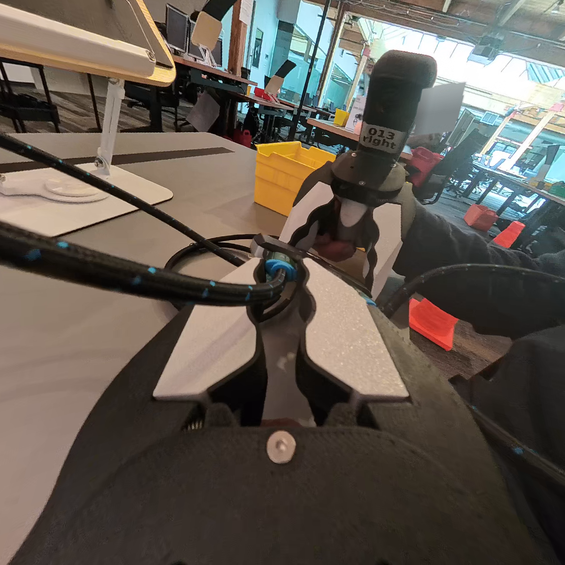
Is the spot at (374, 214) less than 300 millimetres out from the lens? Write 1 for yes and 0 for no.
1

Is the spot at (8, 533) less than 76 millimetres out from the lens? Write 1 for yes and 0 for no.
0

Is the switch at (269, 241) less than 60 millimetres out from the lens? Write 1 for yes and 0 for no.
0

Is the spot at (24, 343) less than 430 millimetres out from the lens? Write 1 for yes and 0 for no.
1

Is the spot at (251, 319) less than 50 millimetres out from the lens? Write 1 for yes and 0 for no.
0

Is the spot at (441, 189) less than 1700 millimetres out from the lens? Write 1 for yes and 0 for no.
0

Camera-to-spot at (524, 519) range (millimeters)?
It's about 147 millimetres away.

